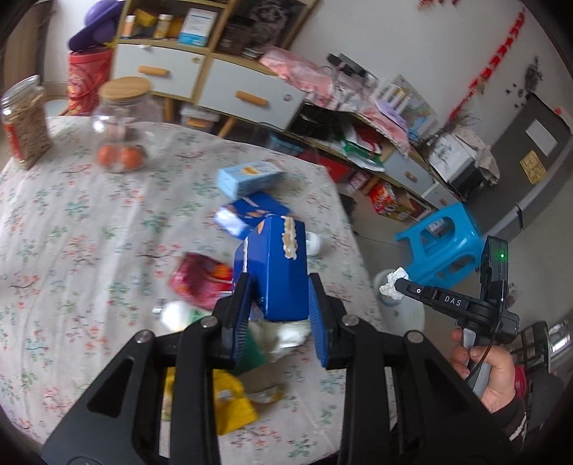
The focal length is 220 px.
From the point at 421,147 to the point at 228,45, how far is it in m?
1.31

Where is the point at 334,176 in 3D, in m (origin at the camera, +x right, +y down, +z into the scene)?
(0.304, -0.266, 1.153)

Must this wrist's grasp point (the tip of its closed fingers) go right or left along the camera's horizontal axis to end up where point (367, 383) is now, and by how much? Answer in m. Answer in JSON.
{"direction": "right", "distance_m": 0.025}

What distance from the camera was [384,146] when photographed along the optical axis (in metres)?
1.01

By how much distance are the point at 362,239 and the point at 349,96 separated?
26.12 inches

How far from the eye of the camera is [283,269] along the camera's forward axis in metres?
0.11

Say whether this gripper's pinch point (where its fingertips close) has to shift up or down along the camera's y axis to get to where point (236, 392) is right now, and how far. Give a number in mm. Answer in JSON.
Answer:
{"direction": "down", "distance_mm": 123}

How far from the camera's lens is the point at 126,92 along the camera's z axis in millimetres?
205

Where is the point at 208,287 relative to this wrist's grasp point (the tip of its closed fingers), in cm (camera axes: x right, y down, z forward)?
(-7.6, 3.4, 9.7)

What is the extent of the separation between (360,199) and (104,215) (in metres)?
1.24

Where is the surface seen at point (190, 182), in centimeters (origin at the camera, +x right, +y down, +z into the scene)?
(-14.2, -6.8, 33.4)

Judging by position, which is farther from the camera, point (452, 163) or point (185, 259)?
point (452, 163)

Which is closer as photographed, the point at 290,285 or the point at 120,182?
the point at 290,285

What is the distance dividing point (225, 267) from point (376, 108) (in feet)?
3.35

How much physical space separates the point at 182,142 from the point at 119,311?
316mm

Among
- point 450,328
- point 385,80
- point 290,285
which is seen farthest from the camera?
point 450,328

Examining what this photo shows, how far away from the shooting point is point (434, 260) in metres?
0.88

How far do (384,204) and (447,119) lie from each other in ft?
2.63

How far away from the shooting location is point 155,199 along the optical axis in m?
0.28

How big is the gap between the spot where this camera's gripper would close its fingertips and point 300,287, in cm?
2.2

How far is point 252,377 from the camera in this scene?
0.694 ft

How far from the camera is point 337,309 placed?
8.5 centimetres

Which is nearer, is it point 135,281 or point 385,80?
point 135,281

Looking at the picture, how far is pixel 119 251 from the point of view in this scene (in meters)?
0.22

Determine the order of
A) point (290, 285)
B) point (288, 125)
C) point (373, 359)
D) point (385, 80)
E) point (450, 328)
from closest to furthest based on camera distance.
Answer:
point (373, 359), point (290, 285), point (288, 125), point (385, 80), point (450, 328)

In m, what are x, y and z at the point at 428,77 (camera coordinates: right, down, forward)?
(0.873, -0.860, 0.837)

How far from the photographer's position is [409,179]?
1.12m
